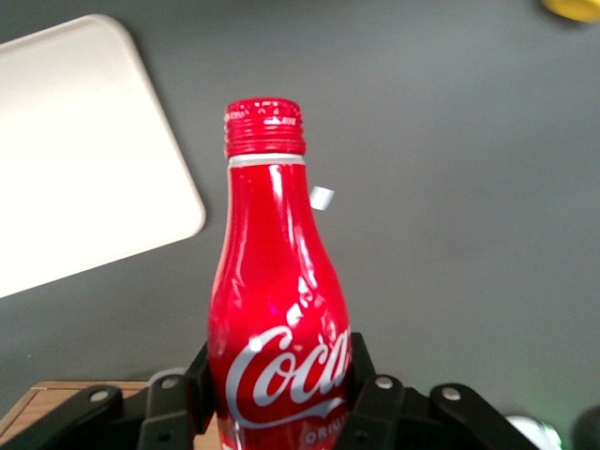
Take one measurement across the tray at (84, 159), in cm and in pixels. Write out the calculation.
Real size ≈ 27.7 cm
Edge pixels: (32, 35), (106, 263)
Size in pixels = √((106 − 32)² + (263 − 35)²) = 240 px
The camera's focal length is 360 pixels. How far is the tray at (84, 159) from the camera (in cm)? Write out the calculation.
Depth = focal length × real size ÷ size in pixels = 360 × 27.7 ÷ 240 = 41.5 cm
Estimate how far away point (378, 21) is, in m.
0.412
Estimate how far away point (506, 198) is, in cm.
49.9
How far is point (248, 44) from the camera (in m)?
0.411
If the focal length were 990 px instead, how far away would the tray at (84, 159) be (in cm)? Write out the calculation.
Depth = focal length × real size ÷ size in pixels = 990 × 27.7 ÷ 240 = 114.3 cm
